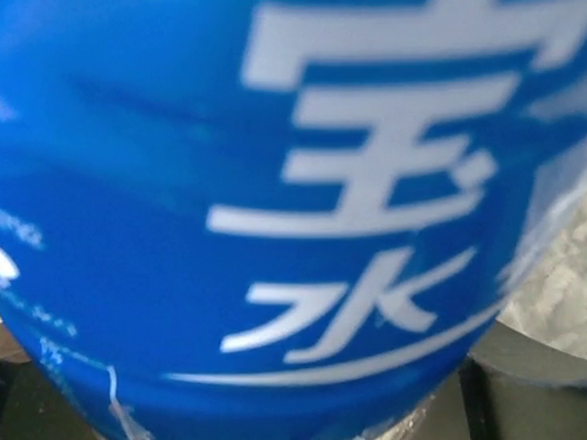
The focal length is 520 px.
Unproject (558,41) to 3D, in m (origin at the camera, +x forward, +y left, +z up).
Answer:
(0.042, -0.022, 0.015)

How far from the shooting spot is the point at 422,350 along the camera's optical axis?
6.6 centimetres

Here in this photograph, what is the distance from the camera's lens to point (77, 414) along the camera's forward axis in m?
0.08

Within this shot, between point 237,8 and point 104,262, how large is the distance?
29 millimetres

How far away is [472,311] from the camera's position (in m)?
0.06

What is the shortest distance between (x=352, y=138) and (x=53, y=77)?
0.085ft

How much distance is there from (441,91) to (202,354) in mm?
39

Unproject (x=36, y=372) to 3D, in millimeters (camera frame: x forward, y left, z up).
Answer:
(73, 35, -21)

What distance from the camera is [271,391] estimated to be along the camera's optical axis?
66mm

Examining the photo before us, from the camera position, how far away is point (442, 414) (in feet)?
0.27

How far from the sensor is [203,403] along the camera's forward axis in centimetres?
6.7

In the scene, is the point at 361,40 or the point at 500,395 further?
the point at 500,395

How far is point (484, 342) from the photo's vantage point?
0.08 m

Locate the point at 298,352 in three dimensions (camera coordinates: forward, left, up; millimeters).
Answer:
(61, -1, -15)

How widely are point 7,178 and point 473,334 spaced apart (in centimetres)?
5.8

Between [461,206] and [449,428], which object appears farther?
[449,428]

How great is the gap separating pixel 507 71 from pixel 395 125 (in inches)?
0.42

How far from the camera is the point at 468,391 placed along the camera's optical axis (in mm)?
73

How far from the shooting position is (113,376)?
65 millimetres
